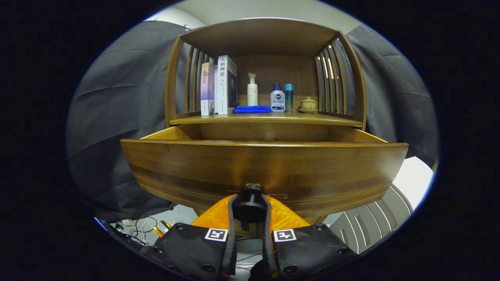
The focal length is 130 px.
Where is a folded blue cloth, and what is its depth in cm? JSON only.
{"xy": [252, 110], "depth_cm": 45.2}
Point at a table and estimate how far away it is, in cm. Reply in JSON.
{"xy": [265, 118], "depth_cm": 27.3}
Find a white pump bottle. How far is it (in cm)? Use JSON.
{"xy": [252, 90], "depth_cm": 48.3}
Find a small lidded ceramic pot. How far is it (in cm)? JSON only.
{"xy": [308, 104], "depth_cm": 48.0}
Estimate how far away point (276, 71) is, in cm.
53.2
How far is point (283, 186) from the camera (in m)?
0.143
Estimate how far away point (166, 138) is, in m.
0.267
